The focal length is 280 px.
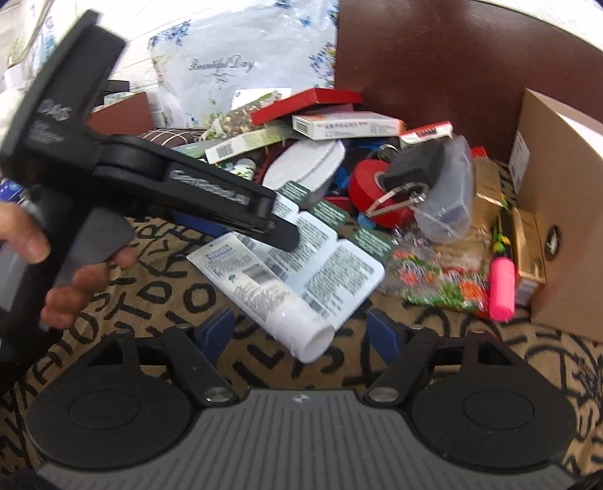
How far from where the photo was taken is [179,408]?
0.048m

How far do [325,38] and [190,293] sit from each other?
0.378m

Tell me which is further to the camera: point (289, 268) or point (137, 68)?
point (137, 68)

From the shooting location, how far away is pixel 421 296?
0.535 feet

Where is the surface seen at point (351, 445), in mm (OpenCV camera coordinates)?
(9, 36, 42)

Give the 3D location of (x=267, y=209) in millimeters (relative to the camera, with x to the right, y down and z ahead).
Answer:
(-18, -18, 135)

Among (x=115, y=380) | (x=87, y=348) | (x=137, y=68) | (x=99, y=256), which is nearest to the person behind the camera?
(x=115, y=380)

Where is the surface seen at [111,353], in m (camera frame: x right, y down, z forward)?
(-0.058, 0.032, 0.065)

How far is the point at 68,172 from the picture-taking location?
8.6 cm

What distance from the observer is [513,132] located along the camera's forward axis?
0.273m

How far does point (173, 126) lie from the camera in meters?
0.597

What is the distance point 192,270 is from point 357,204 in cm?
14.5

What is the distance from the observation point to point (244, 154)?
318 millimetres

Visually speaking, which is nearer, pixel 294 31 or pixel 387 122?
pixel 387 122

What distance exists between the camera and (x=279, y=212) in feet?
0.731

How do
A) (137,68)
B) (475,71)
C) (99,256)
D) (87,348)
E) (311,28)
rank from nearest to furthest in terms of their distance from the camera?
(99,256), (87,348), (475,71), (311,28), (137,68)

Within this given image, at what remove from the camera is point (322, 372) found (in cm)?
14.5

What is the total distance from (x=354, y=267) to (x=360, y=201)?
0.234ft

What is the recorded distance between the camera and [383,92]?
1.117 ft

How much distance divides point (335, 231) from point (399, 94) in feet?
0.870

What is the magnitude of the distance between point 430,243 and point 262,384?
5.85 inches

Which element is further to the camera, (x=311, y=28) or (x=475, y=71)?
(x=311, y=28)

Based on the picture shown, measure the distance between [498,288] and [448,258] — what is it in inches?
1.80
